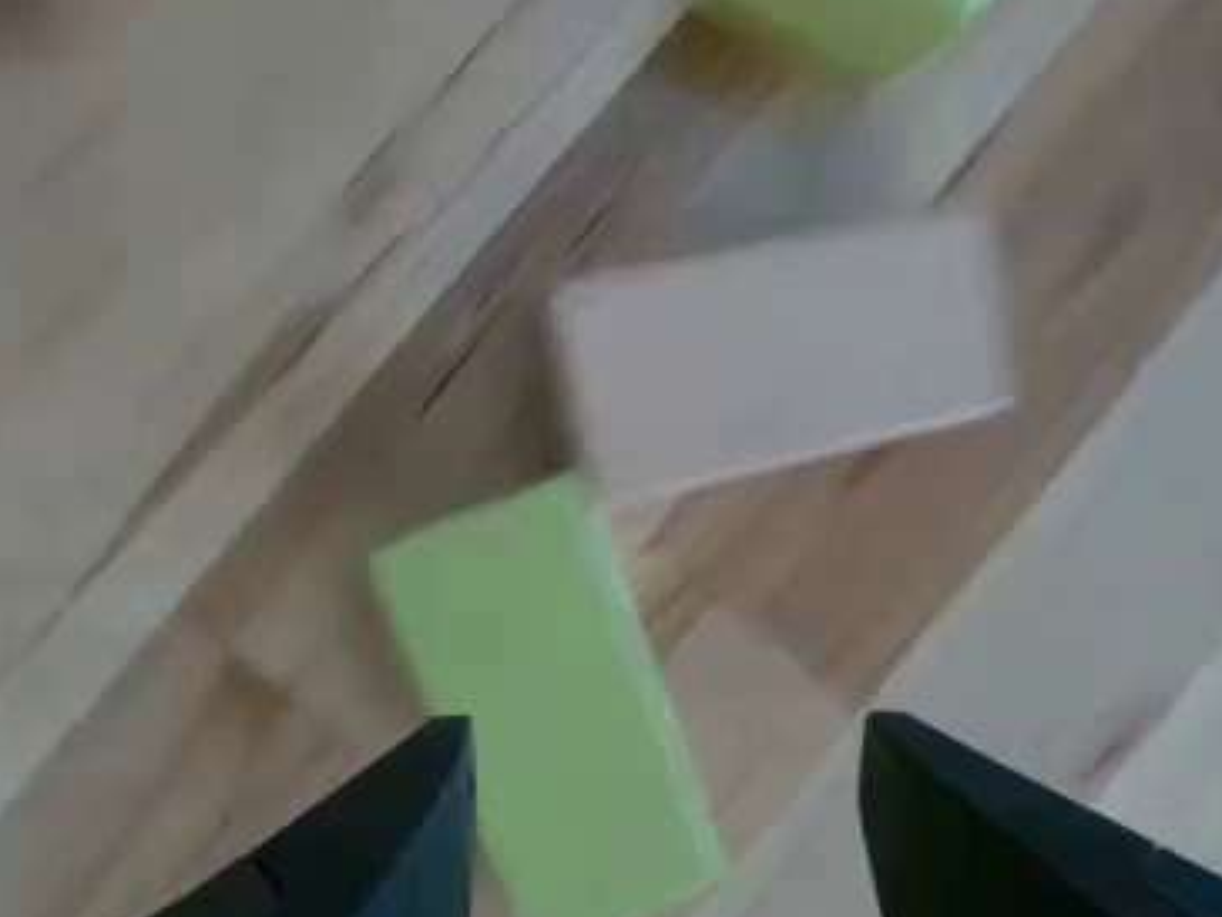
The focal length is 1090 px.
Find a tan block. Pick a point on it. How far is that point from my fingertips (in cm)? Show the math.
Where the fingertips would meet: pixel (682, 761), depth ≈ 10.9 cm
Tan block: pixel (787, 351), depth ≈ 15.5 cm
Forward = object depth − fingertip depth = 15.5 − 10.9 = 4.6 cm
Right of the fingertips ≈ 1.9 cm
Down from the fingertips ≈ -5.1 cm
Straight-line distance = √(forward² + right² + down²) = √(4.6² + 1.9² + (-5.1)²) = 7.1 cm
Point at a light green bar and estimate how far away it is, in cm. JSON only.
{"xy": [542, 707], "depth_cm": 15.5}
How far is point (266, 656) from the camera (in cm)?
14.7
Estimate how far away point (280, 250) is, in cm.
14.0
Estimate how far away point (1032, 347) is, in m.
0.165
